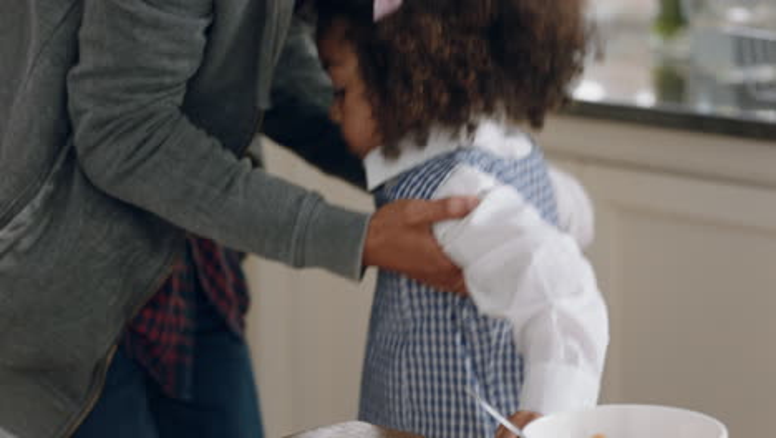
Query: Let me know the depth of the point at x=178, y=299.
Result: 7.9 feet
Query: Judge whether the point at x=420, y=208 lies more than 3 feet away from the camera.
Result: Yes
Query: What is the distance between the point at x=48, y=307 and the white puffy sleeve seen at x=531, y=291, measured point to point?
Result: 1.8 feet
